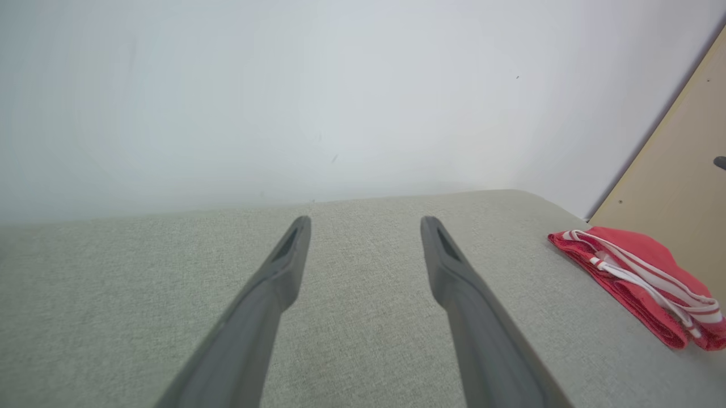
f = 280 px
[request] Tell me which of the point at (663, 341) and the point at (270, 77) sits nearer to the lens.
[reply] It looks like the point at (663, 341) is nearer.
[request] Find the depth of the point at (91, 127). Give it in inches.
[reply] Depth: 12.1 inches.
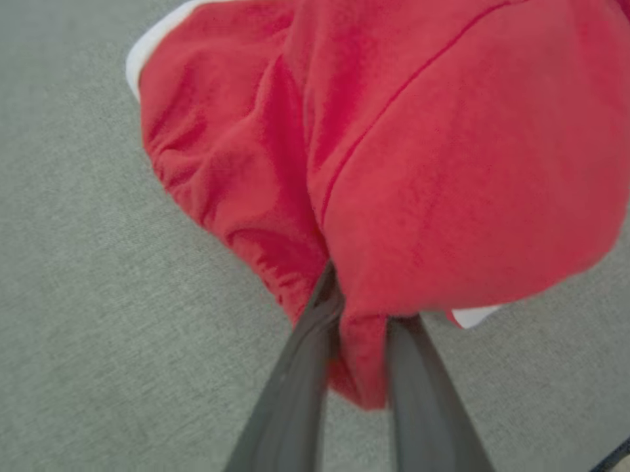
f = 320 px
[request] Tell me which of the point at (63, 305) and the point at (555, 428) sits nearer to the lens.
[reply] It looks like the point at (555, 428) is nearer.
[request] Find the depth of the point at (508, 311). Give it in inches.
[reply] Depth: 5.2 inches.
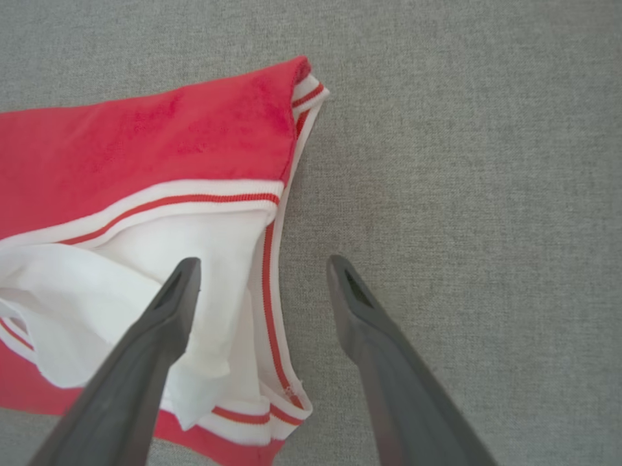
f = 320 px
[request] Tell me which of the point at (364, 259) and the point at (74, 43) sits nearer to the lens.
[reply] It looks like the point at (364, 259) is nearer.
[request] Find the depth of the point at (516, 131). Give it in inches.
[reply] Depth: 5.7 inches.
